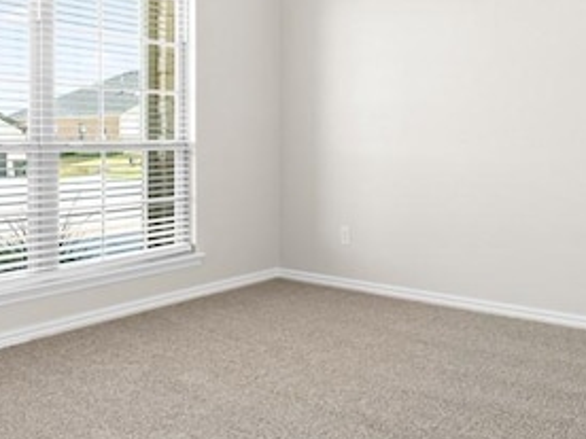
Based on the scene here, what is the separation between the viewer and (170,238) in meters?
4.45

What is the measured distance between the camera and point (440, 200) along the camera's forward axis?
400 cm

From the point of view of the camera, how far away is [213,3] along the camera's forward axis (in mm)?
4411

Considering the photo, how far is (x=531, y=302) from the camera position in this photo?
3.60m

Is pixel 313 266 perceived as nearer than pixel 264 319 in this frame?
No

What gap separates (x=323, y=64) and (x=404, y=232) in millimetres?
1332

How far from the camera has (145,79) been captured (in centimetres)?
421

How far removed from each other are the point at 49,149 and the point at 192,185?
3.02 ft

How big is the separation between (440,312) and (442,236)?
468 millimetres

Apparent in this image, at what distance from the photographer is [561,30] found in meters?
3.28

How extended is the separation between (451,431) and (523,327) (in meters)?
1.31

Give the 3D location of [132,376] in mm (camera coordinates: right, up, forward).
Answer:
(-656, -661, 3147)

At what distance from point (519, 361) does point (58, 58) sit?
2885 mm

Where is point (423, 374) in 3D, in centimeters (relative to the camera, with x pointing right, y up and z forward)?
(59, -68, 292)

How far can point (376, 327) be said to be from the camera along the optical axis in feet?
12.0

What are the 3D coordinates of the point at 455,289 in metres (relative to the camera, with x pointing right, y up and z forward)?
(1.00, -0.43, 3.97)

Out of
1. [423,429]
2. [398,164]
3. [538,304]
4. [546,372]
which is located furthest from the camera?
[398,164]

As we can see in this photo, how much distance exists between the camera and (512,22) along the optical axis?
3.49 m

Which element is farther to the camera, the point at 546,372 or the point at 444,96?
the point at 444,96

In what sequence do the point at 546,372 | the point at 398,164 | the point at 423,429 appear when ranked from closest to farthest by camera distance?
the point at 423,429 → the point at 546,372 → the point at 398,164

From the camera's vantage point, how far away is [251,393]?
286 cm

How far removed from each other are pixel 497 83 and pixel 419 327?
1.46 meters

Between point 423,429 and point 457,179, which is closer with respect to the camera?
point 423,429
